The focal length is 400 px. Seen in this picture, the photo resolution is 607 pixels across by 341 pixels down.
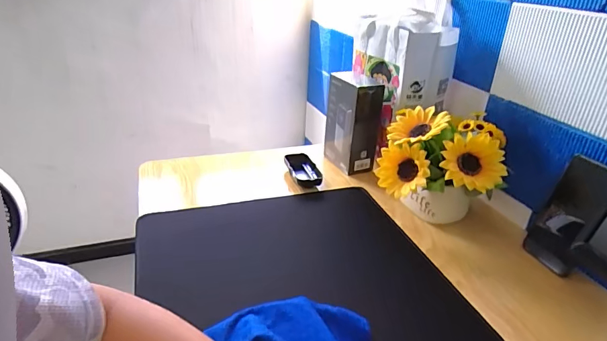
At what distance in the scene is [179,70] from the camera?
1.583 metres

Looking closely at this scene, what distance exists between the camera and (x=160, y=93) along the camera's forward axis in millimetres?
1590

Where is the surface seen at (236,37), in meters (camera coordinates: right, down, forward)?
(-0.263, -0.525, 1.588)

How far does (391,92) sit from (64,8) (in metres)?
1.197

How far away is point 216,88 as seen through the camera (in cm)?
164.4

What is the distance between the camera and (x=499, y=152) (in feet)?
1.948

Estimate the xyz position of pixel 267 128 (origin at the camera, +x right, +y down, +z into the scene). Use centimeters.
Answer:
(-14.9, -17.4, 167.1)

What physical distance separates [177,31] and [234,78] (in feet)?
0.905

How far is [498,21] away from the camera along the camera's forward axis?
69.0 cm

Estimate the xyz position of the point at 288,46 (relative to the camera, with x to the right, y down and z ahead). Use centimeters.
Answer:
(-5.8, -47.9, 155.9)

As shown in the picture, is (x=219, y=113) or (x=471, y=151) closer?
(x=471, y=151)

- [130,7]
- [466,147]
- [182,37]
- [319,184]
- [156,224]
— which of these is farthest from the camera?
[182,37]

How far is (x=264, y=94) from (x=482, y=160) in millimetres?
1171

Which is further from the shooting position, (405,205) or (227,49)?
(227,49)

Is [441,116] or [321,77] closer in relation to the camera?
[441,116]

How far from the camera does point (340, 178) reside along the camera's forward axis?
81.4 centimetres

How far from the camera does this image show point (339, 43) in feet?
4.124

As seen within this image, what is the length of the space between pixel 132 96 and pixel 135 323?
140.5 cm

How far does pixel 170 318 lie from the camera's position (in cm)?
34.5

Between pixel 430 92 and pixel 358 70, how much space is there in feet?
0.566

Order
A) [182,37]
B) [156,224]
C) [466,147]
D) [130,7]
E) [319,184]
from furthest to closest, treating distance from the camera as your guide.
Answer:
[182,37] → [130,7] → [319,184] → [156,224] → [466,147]

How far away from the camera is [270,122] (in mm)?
1665

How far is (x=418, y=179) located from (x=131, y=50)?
1.260 meters
